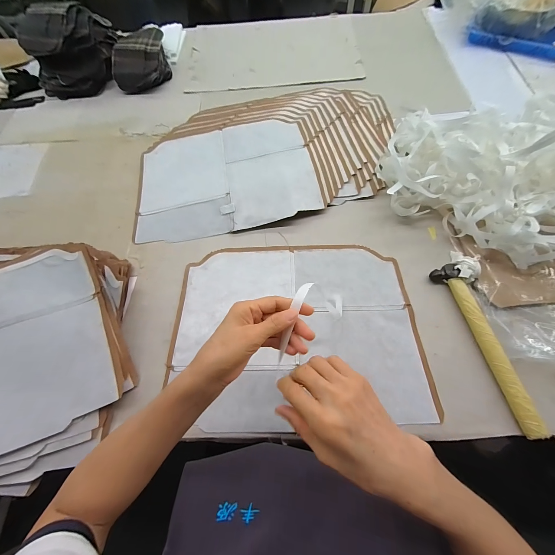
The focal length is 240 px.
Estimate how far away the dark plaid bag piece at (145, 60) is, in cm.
75.1
